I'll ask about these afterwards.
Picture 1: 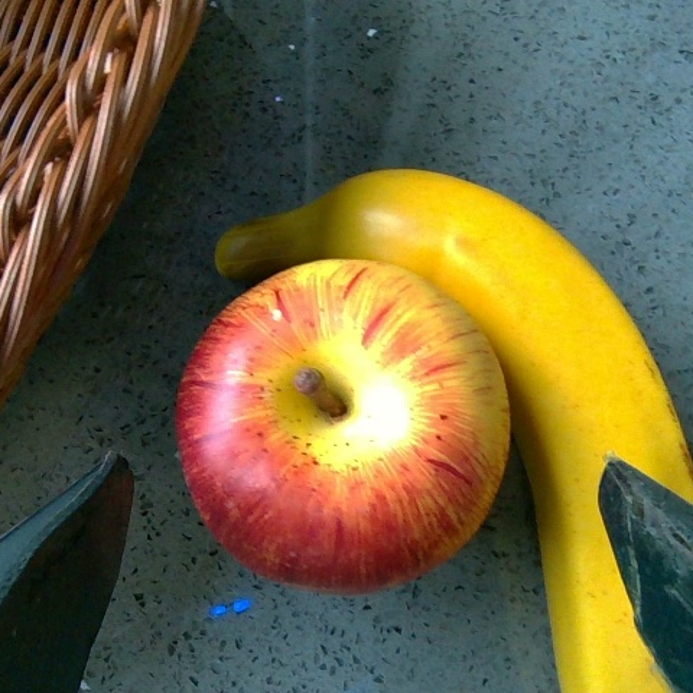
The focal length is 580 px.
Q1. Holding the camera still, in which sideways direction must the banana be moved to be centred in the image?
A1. left

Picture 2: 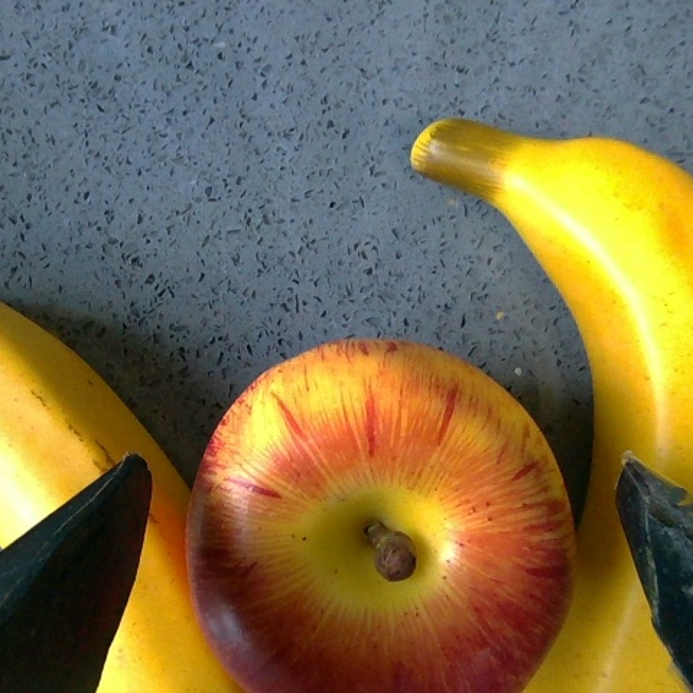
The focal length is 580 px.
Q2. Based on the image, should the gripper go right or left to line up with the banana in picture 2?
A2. left

